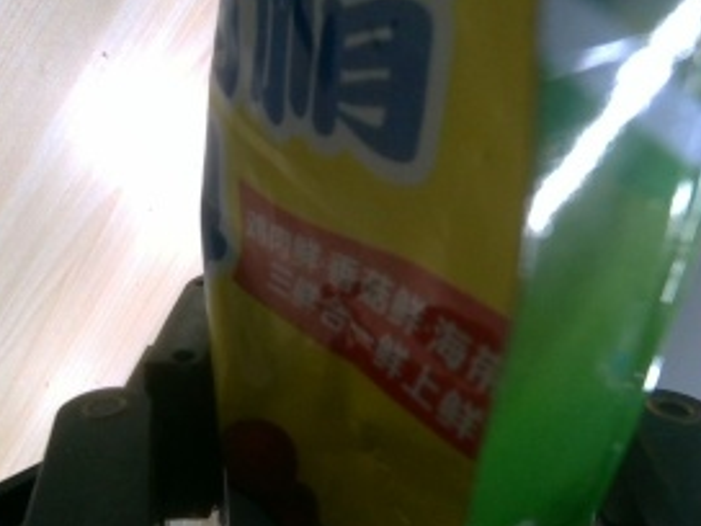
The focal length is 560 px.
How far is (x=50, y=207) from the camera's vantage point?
0.246 meters

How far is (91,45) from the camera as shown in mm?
225

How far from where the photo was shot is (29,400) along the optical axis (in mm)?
293

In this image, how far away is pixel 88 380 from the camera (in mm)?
291

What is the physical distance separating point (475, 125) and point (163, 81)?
0.268 m

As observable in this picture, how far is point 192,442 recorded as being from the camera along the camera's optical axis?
0.076 m

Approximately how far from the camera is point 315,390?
64 mm

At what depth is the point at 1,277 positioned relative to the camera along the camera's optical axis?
0.783 ft

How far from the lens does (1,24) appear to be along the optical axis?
182 mm

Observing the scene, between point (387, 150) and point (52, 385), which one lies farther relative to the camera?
point (52, 385)

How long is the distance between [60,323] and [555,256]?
0.945 ft

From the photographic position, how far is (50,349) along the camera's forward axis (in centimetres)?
28.4

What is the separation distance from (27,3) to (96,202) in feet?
0.334

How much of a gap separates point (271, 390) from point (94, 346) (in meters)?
0.254

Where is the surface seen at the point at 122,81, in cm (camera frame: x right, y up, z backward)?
(-10.6, 8.4, -25.2)

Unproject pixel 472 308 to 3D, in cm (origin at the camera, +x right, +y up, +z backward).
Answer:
(1.1, -0.4, -5.1)

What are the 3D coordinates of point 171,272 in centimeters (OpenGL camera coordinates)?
(-9.7, -0.5, -29.5)

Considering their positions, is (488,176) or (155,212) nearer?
(488,176)

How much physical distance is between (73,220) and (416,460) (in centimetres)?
25.2

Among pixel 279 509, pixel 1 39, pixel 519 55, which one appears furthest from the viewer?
pixel 1 39

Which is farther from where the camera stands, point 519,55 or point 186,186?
point 186,186

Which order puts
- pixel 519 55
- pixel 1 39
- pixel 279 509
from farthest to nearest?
pixel 1 39 → pixel 279 509 → pixel 519 55
